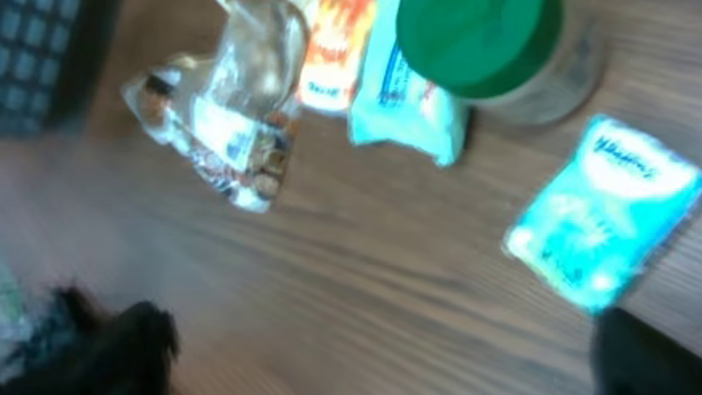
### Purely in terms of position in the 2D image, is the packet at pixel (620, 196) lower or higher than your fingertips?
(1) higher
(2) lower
1

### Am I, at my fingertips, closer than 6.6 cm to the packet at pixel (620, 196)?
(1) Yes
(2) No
2

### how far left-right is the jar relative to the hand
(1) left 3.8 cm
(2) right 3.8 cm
2

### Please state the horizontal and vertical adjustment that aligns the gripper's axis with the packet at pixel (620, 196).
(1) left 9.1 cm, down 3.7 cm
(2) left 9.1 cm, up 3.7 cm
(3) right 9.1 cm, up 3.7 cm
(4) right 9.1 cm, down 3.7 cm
4

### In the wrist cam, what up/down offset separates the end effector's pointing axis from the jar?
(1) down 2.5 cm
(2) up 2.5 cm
2

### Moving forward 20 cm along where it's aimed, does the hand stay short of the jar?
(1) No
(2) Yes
1

